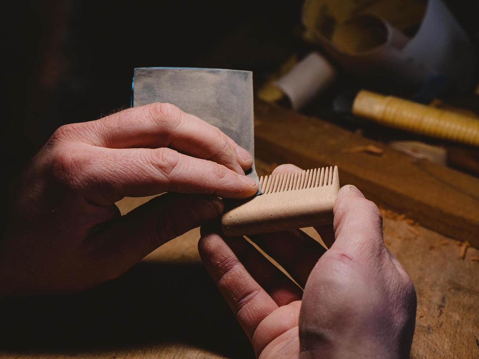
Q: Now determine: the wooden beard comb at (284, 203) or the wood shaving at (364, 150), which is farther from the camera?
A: wood shaving
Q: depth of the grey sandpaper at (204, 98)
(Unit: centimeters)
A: 36.3
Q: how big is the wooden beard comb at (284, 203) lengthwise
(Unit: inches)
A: 3.0
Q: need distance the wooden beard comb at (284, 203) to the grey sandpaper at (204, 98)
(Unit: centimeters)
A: 9.1
